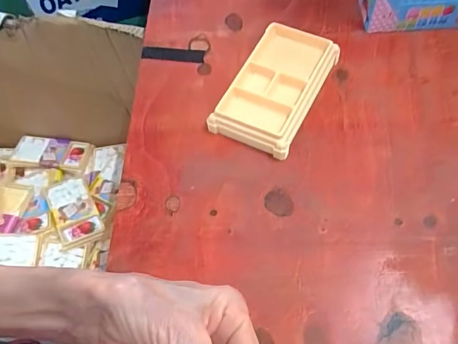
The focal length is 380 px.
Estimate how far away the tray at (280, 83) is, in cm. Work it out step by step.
Edge pixels: (306, 32), (246, 145)
Physical size ≈ 12.6 cm
Apparent size = sqrt((306 - 246)^2 + (145 - 32)^2) = 128 px
Depth = focal length * physical size / apparent size = 380 * 12.6 / 128 = 37.4 cm
